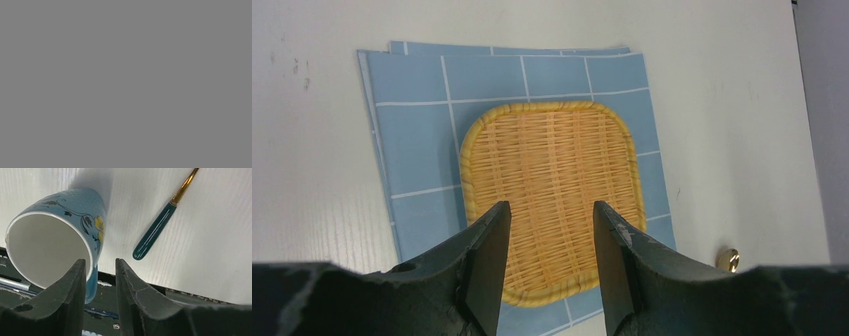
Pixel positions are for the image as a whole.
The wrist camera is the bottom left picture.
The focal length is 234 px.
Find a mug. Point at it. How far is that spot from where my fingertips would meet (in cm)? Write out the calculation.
Where the fingertips would meet: at (99, 263), depth ~ 15.0 cm
Mug: at (53, 241), depth ~ 24.4 cm
Forward = object depth - fingertip depth = 24.4 - 15.0 = 9.4 cm
Right of the fingertips ~ -5.0 cm
Down from the fingertips ~ -1.2 cm
Distance = sqrt(forward**2 + right**2 + down**2) = sqrt(9.4**2 + (-5.0)**2 + (-1.2)**2) = 10.7 cm
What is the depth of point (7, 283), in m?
0.388
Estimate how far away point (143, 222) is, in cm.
27.7
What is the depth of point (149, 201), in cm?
26.2
